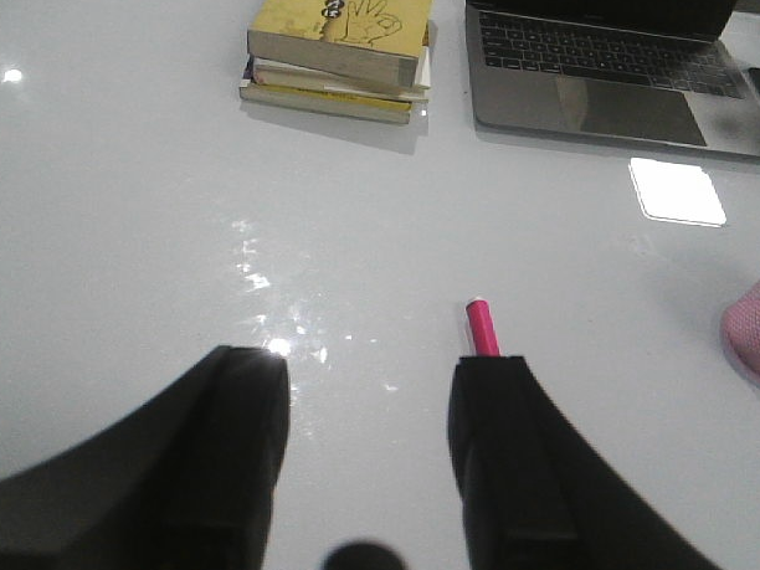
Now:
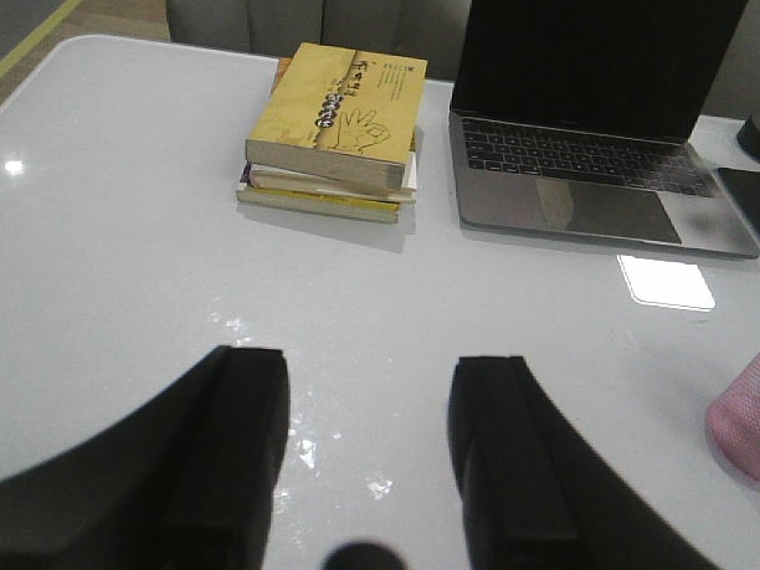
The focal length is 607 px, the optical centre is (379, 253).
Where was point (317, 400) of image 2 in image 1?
[327, 302]
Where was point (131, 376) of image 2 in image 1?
[137, 277]
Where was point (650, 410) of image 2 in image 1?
[664, 314]
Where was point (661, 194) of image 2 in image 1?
[687, 94]
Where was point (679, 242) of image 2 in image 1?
[704, 145]
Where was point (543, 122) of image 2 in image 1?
[565, 16]
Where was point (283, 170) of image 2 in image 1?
[288, 65]
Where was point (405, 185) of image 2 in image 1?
[417, 82]
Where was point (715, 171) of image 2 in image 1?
[746, 71]
